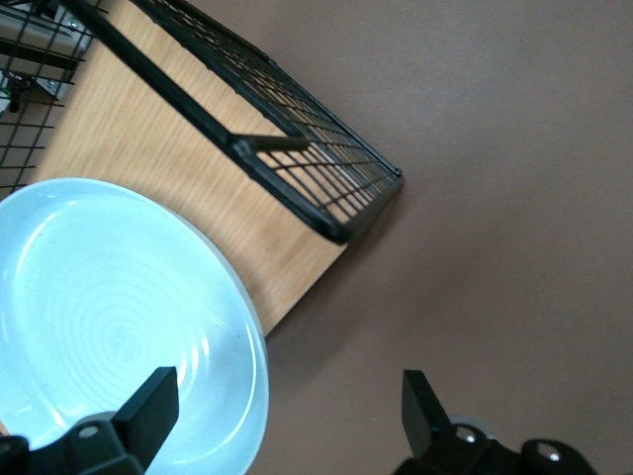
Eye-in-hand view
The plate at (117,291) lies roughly 4.3 inches from the fingertips.
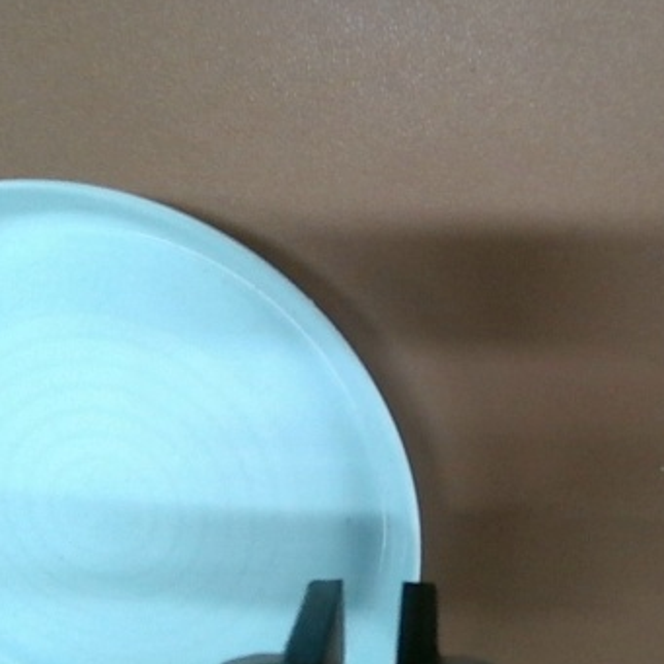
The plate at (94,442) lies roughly 3.8 inches from the fingertips.
